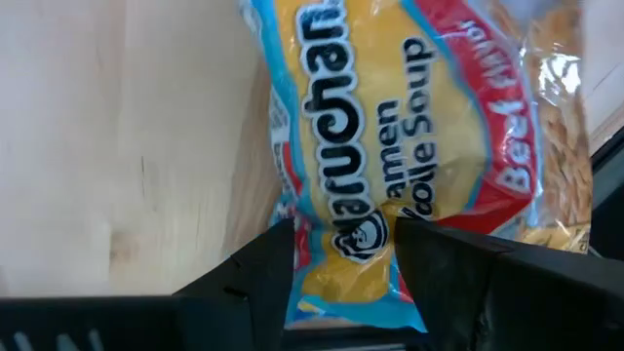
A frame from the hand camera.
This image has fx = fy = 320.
fingertips → the glossy yellow packet seen at (391, 146): 1.3 in
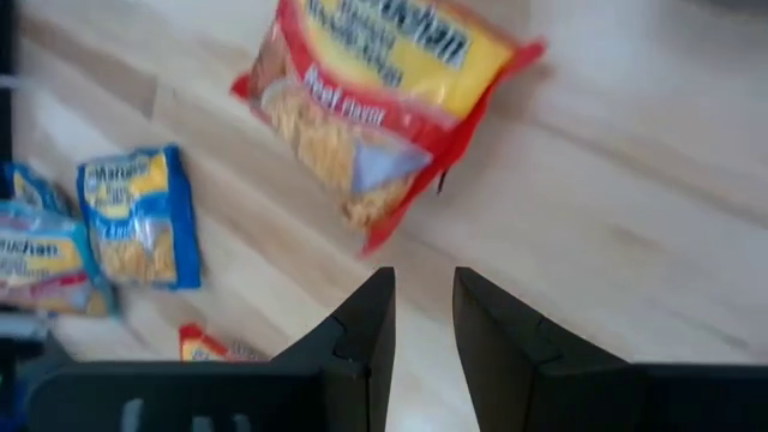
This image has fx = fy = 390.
fingertips → the red beef packet seen at (378, 108): 3.7 in
